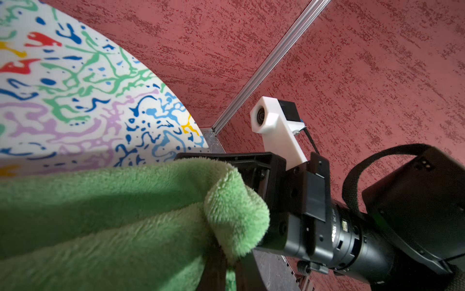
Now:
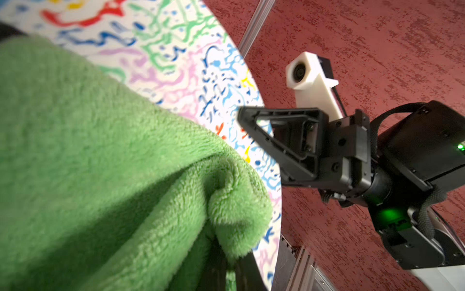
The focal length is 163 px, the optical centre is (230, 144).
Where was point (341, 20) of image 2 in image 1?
[400, 40]
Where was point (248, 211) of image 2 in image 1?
moved
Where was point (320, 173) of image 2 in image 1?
moved
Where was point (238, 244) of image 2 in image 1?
moved
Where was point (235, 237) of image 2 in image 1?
moved
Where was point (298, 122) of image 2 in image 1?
moved
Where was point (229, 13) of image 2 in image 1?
[276, 10]
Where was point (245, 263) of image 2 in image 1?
on the gripper
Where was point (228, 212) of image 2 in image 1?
moved
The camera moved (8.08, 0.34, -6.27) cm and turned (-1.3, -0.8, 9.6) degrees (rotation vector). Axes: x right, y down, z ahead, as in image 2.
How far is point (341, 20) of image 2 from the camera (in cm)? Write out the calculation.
Match in image 1: (400, 40)
Lens distortion: small, but non-square pixels can throw off triangulation
Estimated depth ~ 48.6 cm
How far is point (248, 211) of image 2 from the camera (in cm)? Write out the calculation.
Match in image 1: it moved, so can't triangulate
Estimated depth ~ 7.2 cm
